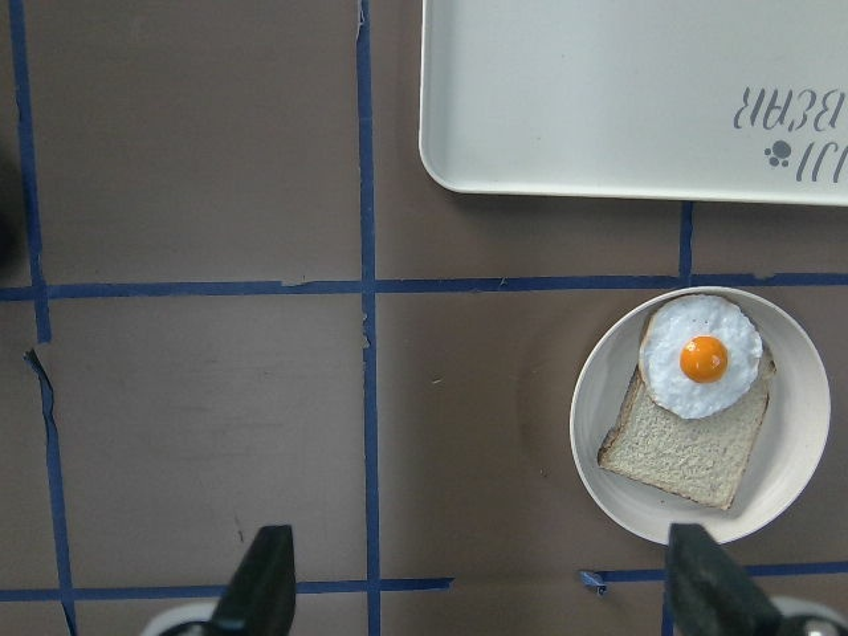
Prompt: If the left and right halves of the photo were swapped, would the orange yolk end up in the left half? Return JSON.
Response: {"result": "yes"}

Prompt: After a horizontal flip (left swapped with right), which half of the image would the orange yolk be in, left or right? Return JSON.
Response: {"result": "left"}

